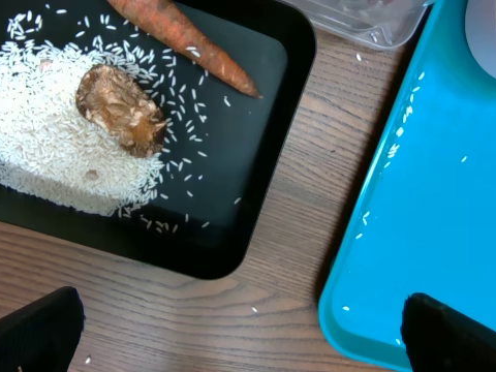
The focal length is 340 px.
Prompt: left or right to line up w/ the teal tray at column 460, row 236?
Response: From what I can see, right.

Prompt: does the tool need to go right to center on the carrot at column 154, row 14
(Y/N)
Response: N.

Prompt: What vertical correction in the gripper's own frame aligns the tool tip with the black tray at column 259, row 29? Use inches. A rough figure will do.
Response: It's 3 inches up.

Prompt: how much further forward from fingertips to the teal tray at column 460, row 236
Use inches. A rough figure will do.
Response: 6 inches from the fingertips.

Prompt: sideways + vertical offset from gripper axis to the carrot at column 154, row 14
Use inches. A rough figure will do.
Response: To line the gripper up with the carrot at column 154, row 14 in its own frame, it should move 2 inches left and 3 inches up.

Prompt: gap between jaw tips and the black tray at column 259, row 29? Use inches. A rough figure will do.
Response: 8 inches, roughly.

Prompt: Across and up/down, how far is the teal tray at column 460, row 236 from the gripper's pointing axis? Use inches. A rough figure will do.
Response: The gripper should go 7 inches right and 4 inches down.

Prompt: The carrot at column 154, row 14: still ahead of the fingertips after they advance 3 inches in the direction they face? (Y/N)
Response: Y.

